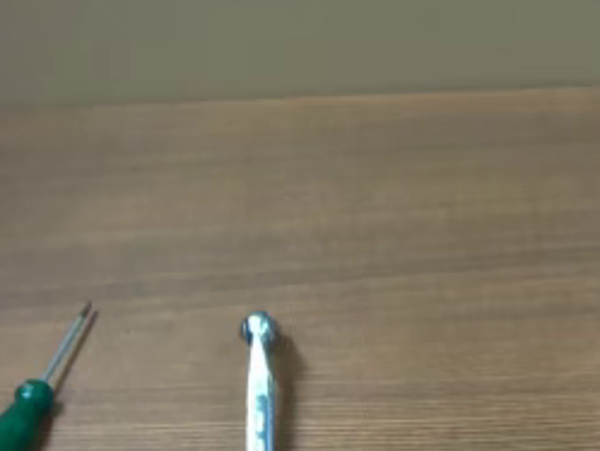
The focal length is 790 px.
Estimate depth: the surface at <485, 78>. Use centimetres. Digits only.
60.1
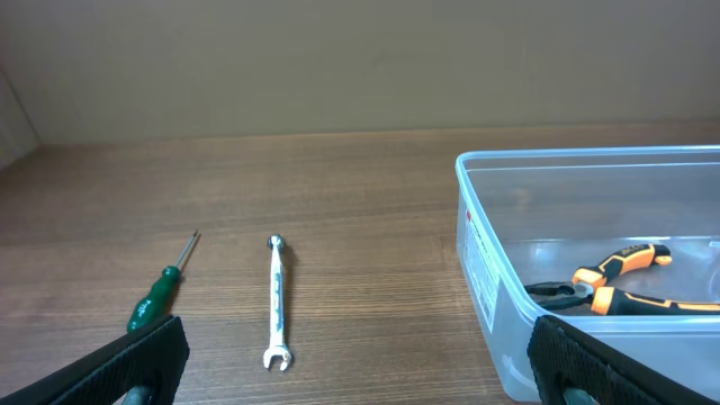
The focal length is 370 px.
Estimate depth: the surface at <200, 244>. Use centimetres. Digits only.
38.3
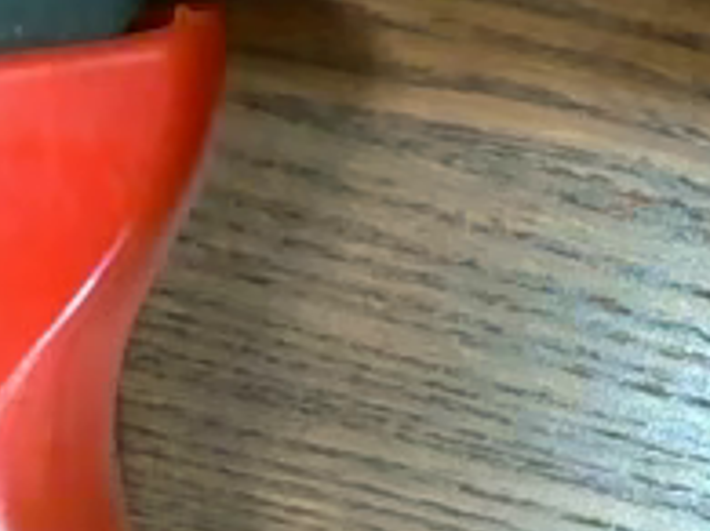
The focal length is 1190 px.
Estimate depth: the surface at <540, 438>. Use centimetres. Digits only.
10.5
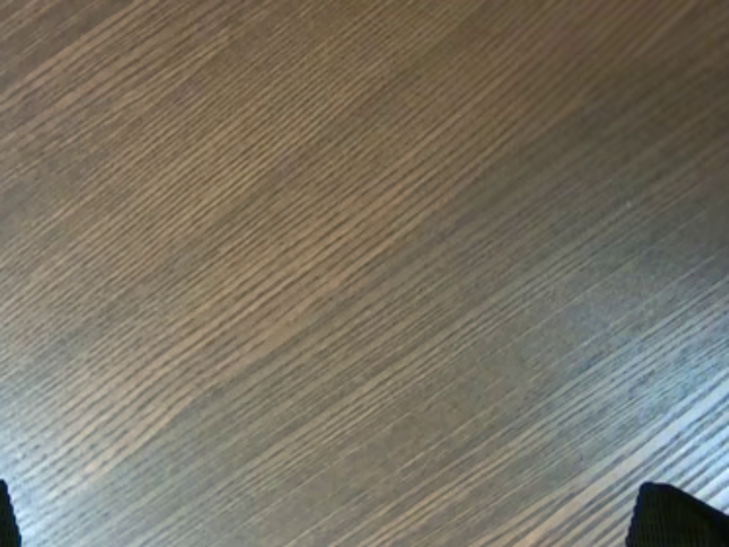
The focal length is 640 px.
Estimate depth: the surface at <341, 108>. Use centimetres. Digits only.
24.9
